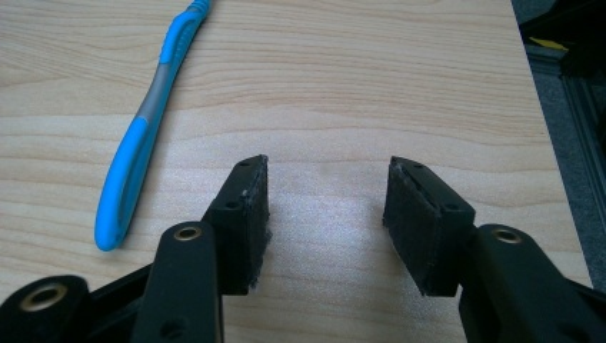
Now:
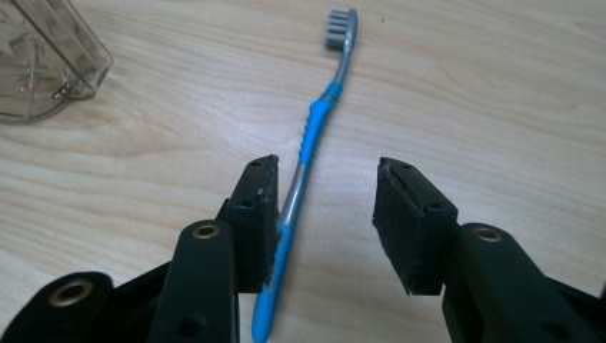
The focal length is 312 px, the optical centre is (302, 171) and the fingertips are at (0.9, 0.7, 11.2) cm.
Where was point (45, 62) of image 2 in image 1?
out of view
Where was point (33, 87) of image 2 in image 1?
out of view
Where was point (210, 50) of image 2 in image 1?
out of view
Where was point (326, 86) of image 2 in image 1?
[190, 2]
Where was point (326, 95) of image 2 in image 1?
[189, 8]
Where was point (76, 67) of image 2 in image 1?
out of view
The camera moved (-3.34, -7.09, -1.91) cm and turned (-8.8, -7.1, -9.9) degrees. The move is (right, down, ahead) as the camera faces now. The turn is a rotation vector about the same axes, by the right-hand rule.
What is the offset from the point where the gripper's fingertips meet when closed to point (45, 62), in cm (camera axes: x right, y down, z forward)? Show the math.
Same point in image 1: out of view, so can't triangulate
Estimated depth: about 14.9 cm
Right of the camera: about -12.4 cm
Down from the camera: about -5.3 cm
Offset = (right, down, depth) - fingertips = (-12.4, -5.3, 14.9) - (0.9, 0.7, 11.2) = (-13.3, -6.0, 3.7) cm
If I closed now, would that point be between the fingertips? no
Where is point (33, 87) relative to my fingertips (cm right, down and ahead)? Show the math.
Same point in image 1: out of view, so can't triangulate
Estimated depth: about 15.6 cm
Right of the camera: about -13.6 cm
Down from the camera: about -4.2 cm
Offset = (right, down, depth) - fingertips = (-13.6, -4.2, 15.6) - (0.9, 0.7, 11.2) = (-14.5, -4.9, 4.4) cm
If I closed now, would that point be between the fingertips? no
